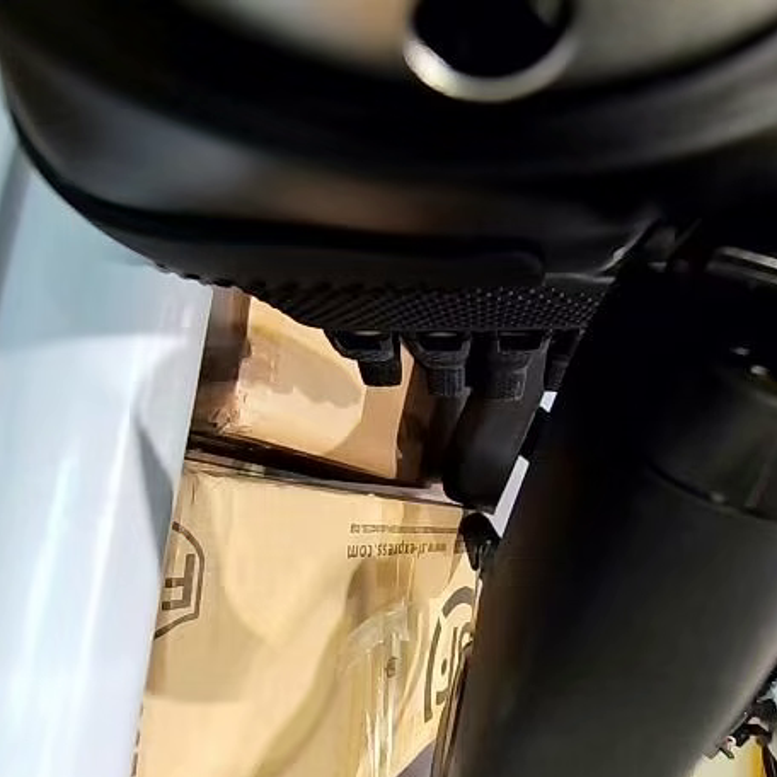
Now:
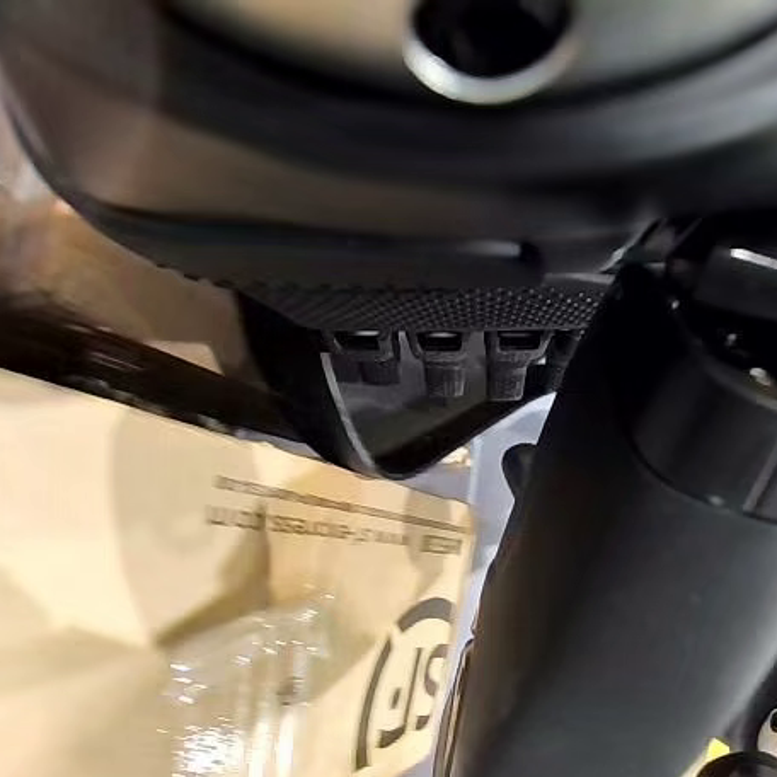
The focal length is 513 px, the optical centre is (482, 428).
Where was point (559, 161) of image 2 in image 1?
on the gripper
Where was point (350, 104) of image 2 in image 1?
on the gripper
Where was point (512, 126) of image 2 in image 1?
on the gripper
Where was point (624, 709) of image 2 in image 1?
on the gripper
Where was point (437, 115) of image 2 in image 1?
on the gripper
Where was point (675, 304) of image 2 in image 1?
on the gripper
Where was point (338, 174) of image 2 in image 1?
on the gripper
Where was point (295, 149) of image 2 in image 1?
on the gripper
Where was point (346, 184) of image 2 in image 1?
on the gripper
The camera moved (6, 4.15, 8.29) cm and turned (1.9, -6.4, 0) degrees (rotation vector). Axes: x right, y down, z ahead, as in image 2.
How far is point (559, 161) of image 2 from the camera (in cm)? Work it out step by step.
Match in image 1: it moves with the camera, so can't triangulate
Depth by eye ~ 4.7 cm
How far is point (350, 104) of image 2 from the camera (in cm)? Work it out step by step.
Match in image 1: it moves with the camera, so can't triangulate
Depth by eye ~ 4.5 cm
